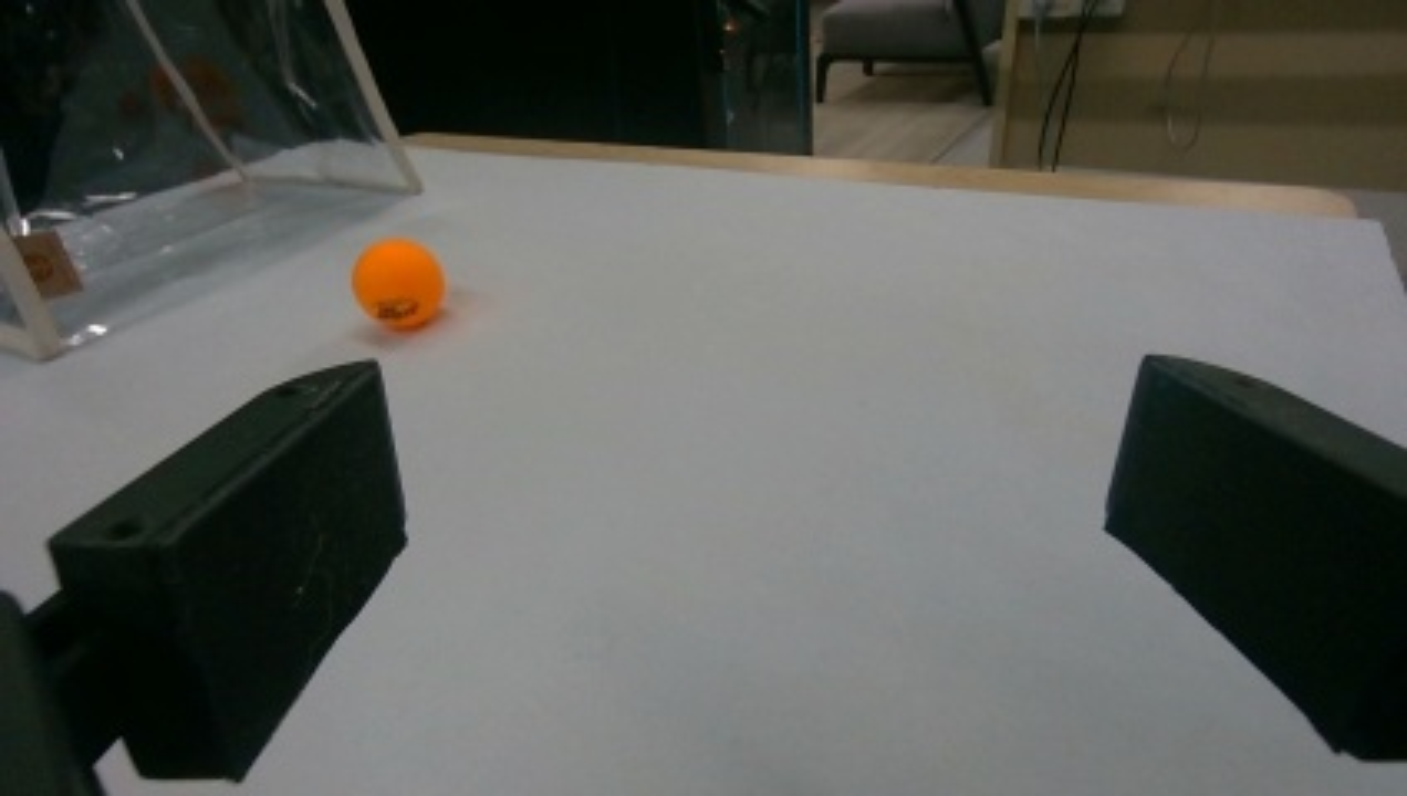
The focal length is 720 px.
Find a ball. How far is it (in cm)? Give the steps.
Pixel: (399, 286)
Edges: (353, 285), (446, 285)
Span in the image = 446 - 353 = 93 px
Physical span ≈ 4.0 cm
Depth = focal length · physical span / span in the image = 720 · 4.0 / 93 = 31.0 cm
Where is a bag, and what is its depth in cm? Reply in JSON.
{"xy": [184, 150], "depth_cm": 51.9}
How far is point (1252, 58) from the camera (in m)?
1.269
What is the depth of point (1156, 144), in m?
1.388
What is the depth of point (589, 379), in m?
0.285
